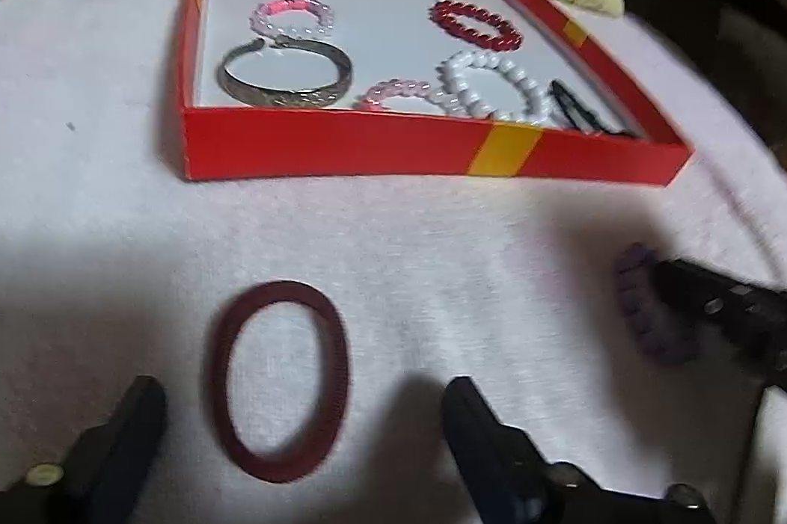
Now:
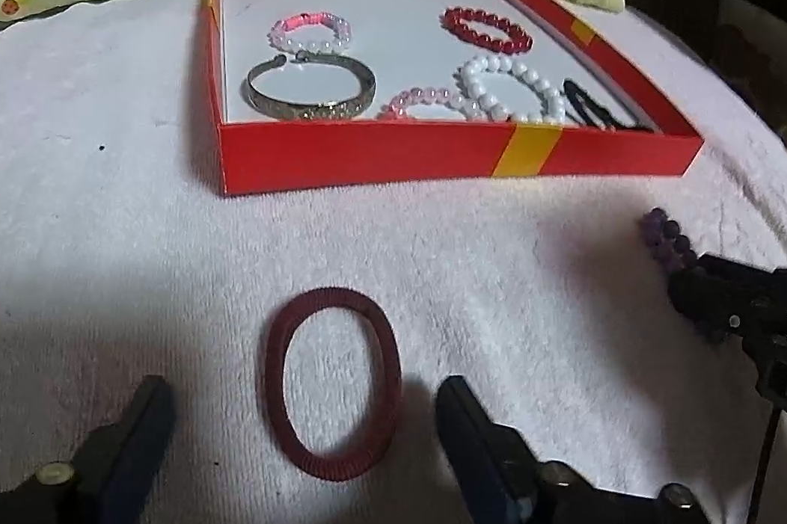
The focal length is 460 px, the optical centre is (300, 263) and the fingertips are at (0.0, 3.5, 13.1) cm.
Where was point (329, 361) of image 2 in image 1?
[278, 358]
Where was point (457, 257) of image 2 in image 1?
[422, 257]
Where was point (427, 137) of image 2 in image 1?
[401, 130]
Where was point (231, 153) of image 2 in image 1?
[196, 137]
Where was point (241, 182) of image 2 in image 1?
[204, 167]
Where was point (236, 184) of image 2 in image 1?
[200, 169]
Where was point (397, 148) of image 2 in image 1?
[369, 140]
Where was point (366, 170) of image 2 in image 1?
[335, 162]
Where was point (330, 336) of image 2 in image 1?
[281, 331]
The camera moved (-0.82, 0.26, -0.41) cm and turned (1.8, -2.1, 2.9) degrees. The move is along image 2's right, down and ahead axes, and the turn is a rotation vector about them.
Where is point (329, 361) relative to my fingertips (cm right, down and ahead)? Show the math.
Same point in image 1: (278, 358)
Lens distortion: small
Without the rotation = (278, 358) rotated by (-1.8, 2.1, -2.9) degrees = (300, 374)
Shift in x = 300 - 329 = -29 px
Pixels from centre = 300 - 300 = 0 px
Depth = (focal length * move right - pixels from centre * move ahead) / shift = (460 * (-0.82) - 0 * (-0.41)) / (-29) = (-377.2 - 0) / (-29) = -377.2 / (-29) = 13.0 cm
Right of the camera = (x - centre x) * depth / focal length = (329 - 300) * 13.0 / 460 = 0.8 cm
Down from the camera = (y - centre y) * depth / focal length = (361 - 263) * 13.0 / 460 = 2.8 cm
From the fingertips = (right, down, depth) - fingertips = (0.8, 2.8, 13.0) - (0.0, 3.5, 13.1) = (0.8, -0.7, -0.1) cm
Between the fingers? yes
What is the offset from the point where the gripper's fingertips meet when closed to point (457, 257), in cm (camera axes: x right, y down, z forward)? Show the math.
Same point in image 1: (422, 257)
Lens distortion: too large to triangulate
Estimated depth: about 15.8 cm
Right of the camera: about 5.6 cm
Down from the camera: about -0.2 cm
From the fingertips = (right, down, depth) - fingertips = (5.6, -0.2, 15.8) - (0.0, 3.5, 13.1) = (5.6, -3.7, 2.7) cm
Between the fingers? no
